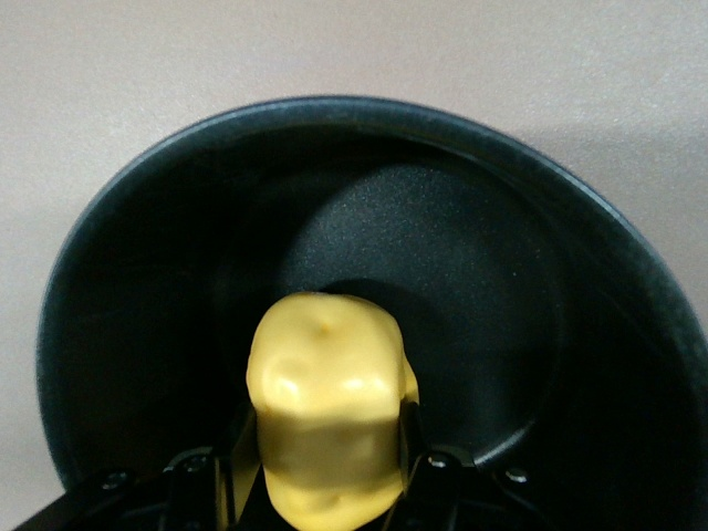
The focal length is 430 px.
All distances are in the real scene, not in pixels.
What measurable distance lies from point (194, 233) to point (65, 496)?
85 millimetres

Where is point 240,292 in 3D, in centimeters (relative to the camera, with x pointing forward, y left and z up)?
(18.8, 5.1, -1.1)

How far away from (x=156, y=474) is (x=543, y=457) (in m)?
0.15

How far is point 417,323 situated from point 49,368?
0.408 feet

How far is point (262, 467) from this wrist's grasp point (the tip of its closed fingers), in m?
0.03

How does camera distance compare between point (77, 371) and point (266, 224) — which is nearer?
point (77, 371)

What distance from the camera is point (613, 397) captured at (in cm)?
13.4

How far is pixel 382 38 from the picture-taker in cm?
15.9

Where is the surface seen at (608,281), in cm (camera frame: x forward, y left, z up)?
(9.6, -5.7, -0.3)

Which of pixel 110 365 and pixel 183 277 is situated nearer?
pixel 110 365

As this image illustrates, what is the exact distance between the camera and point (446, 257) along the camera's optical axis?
0.548ft

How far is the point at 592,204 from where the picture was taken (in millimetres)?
75

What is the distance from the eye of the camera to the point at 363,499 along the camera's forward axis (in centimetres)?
14.4

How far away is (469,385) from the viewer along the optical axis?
178 millimetres

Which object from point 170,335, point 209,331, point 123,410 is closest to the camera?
point 123,410

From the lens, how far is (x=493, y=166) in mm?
80

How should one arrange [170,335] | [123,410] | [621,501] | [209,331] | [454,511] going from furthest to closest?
[209,331] > [170,335] > [123,410] > [621,501] > [454,511]

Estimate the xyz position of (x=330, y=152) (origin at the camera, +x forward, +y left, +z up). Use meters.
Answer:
(0.161, 0.010, 0.043)

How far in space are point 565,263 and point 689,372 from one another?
0.08 metres

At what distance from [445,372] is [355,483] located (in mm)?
59

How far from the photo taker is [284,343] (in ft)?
0.47

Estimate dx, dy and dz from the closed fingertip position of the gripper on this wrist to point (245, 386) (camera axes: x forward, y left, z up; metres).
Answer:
(0.031, 0.040, 0.005)

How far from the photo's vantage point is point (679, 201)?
15.3cm

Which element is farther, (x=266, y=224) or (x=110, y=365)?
(x=266, y=224)

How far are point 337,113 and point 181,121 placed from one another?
0.13m

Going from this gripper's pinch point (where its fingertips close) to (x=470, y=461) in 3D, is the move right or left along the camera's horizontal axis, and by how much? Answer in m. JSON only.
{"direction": "right", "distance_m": 0.042}

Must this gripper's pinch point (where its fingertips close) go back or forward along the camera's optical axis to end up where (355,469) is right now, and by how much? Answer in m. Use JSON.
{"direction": "back", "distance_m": 0.022}
